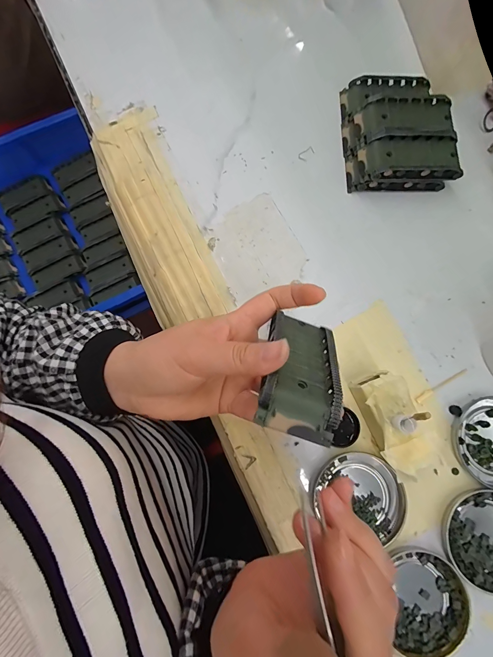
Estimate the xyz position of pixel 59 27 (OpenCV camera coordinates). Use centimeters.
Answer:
(-23.2, -37.4, 36.9)

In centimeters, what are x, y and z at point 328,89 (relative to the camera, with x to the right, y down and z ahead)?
(9.5, -27.6, 34.4)

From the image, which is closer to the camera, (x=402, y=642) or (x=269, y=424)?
(x=269, y=424)

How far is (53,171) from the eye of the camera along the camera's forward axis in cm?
57.2

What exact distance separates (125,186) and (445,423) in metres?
0.40

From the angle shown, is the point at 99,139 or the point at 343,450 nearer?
the point at 343,450

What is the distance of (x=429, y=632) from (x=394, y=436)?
0.16 metres

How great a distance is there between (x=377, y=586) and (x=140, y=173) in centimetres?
38.1

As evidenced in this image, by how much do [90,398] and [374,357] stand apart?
25.2 centimetres

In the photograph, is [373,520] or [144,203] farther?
[144,203]

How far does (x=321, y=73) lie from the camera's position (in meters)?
0.35

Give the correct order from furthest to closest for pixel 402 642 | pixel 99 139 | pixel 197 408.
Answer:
pixel 99 139, pixel 402 642, pixel 197 408

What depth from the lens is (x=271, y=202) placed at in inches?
12.70

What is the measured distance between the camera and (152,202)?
1.035 feet

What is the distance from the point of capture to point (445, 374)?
0.944 feet

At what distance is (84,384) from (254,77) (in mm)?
391

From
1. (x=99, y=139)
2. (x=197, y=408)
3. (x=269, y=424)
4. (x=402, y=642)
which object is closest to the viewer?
(x=269, y=424)

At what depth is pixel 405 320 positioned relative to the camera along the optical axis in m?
0.30

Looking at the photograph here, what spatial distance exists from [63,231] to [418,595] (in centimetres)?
71.4

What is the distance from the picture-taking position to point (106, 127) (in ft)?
1.12

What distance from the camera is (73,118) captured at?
0.52 m

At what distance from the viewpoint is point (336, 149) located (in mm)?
331

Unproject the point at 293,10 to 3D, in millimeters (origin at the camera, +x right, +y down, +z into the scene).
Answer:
(59, -397, 372)
